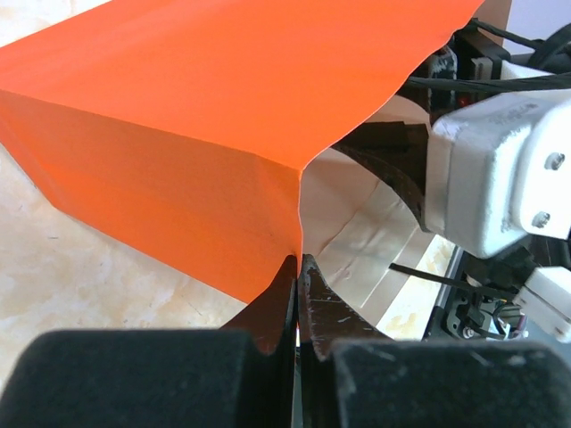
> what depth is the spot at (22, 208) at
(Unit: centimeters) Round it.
30 centimeters
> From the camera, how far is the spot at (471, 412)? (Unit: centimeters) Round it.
3 centimeters
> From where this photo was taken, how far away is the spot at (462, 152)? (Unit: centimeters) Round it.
11 centimeters
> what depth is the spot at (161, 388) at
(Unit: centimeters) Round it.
3 centimeters
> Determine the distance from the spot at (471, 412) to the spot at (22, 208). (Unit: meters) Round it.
0.35 meters
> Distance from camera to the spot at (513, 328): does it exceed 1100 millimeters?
No
